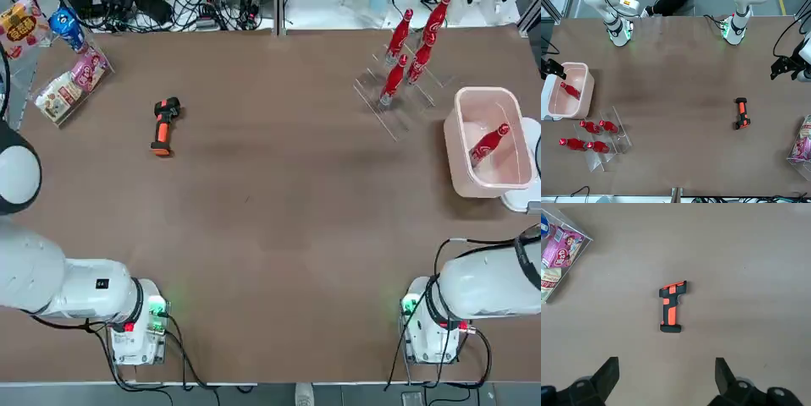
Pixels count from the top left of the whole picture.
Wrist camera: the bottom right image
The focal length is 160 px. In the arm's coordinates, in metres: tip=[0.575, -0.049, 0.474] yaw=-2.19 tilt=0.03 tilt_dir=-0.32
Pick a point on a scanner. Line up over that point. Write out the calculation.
Scanner: at (671, 305)
Where the gripper would land: (677, 307)
Error right in the picture ≈ -0.020 m
Error up in the picture ≈ 0.011 m
Picture right, in the arm's axes = (cos(yaw), sin(yaw)) = (cos(-2.19), sin(-2.19)) = (-0.580, -0.814)
Picture up, in the arm's axes = (-sin(yaw), cos(yaw)) = (0.814, -0.580)
Move = error right × picture right + error up × picture up = -0.020 × (-0.580, -0.814) + 0.011 × (0.814, -0.580) = (0.021, 0.010) m
New position = tip + move = (0.575, -0.049) + (0.021, 0.010) = (0.596, -0.039) m
Distance to move = √(0.021² + 0.010²) = 0.023 m
Lined up to begin with (within 0.02 m)? 0.023 ≥ 0.02, so no
